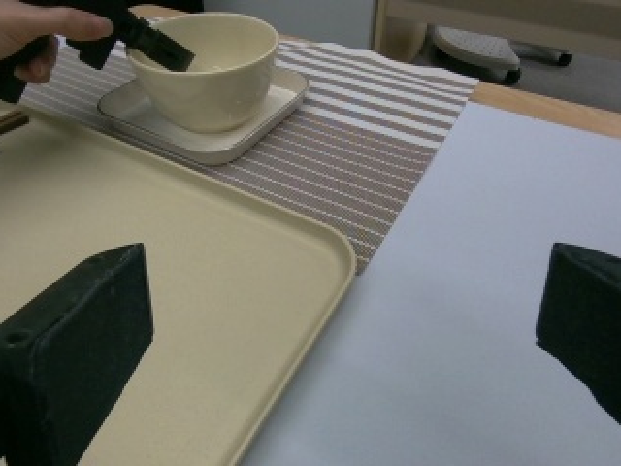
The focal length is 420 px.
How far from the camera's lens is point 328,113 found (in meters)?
0.39

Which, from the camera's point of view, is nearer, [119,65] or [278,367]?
[278,367]

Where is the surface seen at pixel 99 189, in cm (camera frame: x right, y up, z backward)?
(-15.4, 3.2, -30.5)

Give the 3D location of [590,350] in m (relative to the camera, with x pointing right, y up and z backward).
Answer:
(0.056, -0.023, -0.084)

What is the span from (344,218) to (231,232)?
0.08m

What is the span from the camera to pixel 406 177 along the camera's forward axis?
1.062 ft

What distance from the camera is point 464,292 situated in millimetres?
250

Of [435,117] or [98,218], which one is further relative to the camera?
[435,117]

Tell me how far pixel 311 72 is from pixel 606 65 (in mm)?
2000

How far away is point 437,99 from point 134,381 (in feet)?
1.16

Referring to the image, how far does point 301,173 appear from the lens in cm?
32.5

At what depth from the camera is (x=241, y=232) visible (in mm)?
277

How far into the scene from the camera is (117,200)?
0.30m

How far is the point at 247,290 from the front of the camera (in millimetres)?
245

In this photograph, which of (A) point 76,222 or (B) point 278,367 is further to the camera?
(A) point 76,222

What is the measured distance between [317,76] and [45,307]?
418 mm

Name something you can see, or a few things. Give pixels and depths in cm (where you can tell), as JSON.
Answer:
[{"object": "large beige tray", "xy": [198, 245], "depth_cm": 26.8}, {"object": "cream bowl", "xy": [206, 66]}, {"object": "small square white plate", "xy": [220, 144], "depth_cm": 34.6}]

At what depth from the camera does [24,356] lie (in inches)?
2.09
